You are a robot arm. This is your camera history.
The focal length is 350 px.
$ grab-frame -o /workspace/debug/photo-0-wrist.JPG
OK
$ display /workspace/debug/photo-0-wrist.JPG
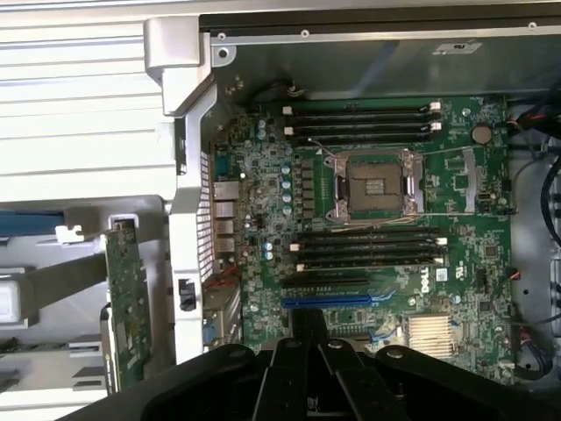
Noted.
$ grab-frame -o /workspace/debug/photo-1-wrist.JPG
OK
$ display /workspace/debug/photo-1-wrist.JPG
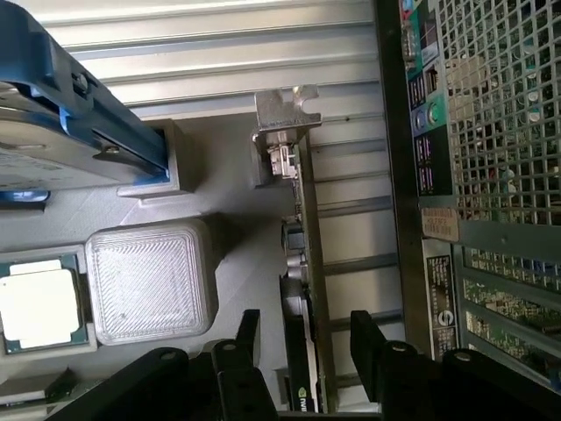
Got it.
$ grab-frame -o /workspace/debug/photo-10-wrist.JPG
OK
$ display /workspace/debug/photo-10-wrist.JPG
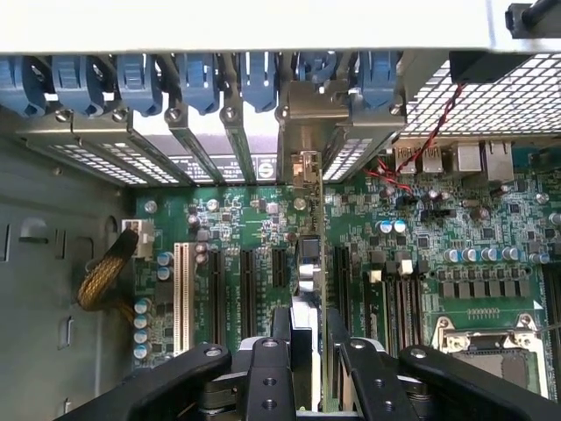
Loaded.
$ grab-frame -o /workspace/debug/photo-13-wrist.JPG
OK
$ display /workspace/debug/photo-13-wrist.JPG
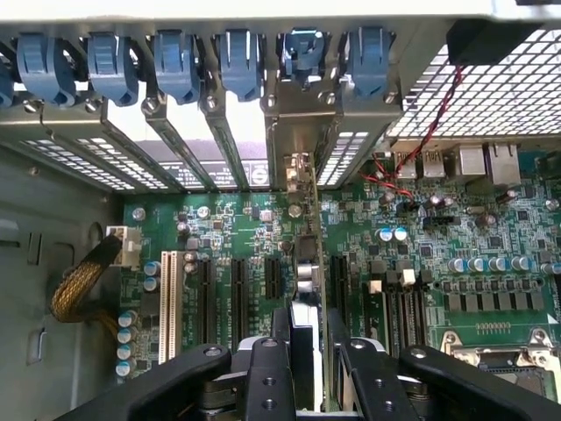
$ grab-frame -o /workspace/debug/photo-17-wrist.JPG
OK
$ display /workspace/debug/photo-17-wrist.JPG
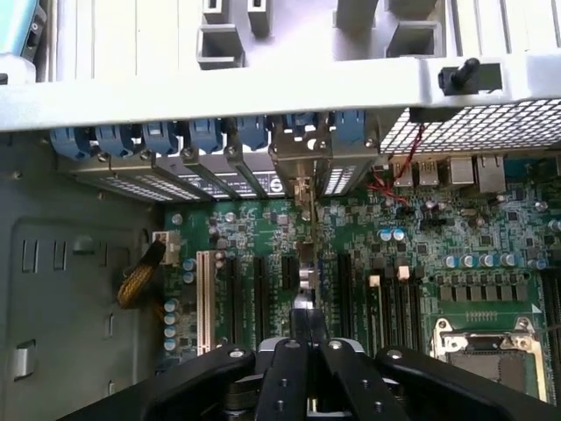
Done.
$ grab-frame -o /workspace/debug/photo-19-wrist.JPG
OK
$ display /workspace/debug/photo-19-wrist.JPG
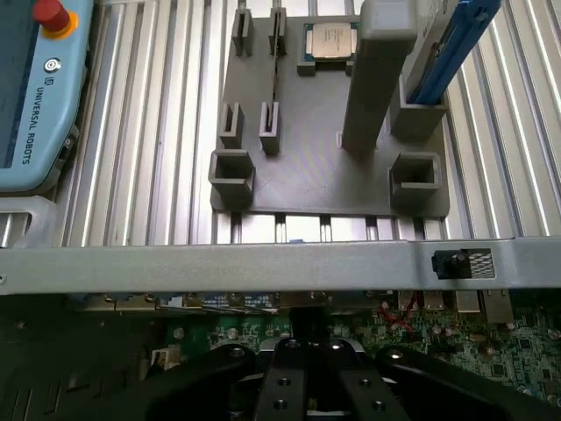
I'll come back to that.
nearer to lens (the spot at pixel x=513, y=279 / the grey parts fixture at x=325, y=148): the spot at pixel x=513, y=279
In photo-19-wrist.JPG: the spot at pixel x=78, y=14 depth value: 35.8 centimeters
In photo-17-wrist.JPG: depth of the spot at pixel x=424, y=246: 25.0 centimeters
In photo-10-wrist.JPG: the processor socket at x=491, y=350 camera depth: 22.3 centimeters
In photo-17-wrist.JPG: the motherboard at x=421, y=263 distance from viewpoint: 24.9 centimeters
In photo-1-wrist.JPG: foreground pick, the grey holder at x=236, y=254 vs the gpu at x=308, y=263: the gpu
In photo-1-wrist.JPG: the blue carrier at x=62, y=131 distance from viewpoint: 9.7 centimeters
